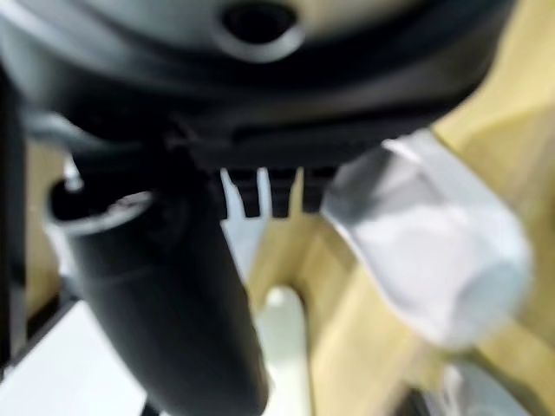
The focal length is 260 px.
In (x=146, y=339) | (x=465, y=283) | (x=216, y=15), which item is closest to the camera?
(x=216, y=15)

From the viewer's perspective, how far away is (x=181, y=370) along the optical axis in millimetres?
71

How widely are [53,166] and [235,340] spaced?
279mm

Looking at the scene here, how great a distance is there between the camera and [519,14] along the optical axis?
0.171 meters

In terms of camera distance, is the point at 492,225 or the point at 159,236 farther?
the point at 492,225

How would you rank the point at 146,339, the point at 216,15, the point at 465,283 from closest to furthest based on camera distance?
the point at 216,15 < the point at 146,339 < the point at 465,283

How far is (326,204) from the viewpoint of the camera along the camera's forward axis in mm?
226

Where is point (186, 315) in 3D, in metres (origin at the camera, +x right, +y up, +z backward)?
(-0.023, -0.025, -0.066)

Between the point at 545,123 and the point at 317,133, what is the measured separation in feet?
0.556

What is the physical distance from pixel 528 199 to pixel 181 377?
196mm

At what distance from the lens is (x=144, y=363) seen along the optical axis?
0.067 metres

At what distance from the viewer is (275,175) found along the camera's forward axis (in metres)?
0.124

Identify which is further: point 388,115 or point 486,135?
point 486,135

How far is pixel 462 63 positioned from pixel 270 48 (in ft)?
0.114

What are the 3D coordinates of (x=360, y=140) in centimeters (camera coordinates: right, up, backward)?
(2.0, 1.8, -6.3)

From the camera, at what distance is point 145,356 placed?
0.217ft

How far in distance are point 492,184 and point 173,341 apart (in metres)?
0.203

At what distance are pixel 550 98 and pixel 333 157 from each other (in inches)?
6.52

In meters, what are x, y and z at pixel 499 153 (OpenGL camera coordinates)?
(0.145, 0.041, -0.170)

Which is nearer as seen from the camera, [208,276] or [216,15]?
[216,15]

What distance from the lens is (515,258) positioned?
131 millimetres

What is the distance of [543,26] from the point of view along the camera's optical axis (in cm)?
15.5

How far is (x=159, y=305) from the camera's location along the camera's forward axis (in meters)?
0.062
